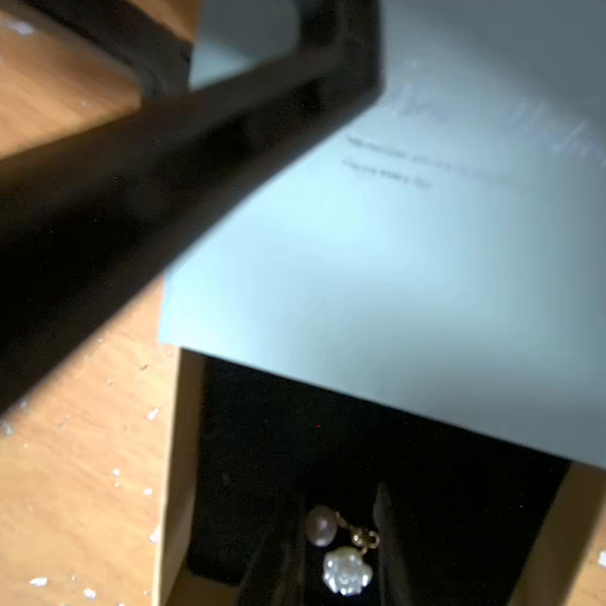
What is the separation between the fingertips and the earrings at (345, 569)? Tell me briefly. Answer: 16 mm in a straight line.
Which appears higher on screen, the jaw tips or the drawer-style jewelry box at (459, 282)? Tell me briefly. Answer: The drawer-style jewelry box at (459, 282) is higher in the camera image.
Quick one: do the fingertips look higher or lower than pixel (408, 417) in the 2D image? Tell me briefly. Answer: In the 2D image, the fingertips appear lower than pixel (408, 417).
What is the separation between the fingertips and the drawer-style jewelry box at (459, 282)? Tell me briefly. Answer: 64 mm in a straight line.
